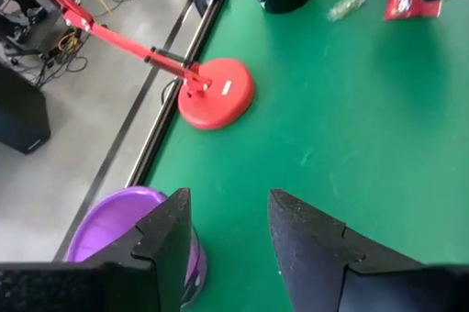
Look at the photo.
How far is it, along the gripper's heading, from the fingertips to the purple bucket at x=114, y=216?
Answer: 251 millimeters
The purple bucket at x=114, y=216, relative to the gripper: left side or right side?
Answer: Left
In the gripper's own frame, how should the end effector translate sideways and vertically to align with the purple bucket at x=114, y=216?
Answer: Left 132 millimeters, down 167 millimeters
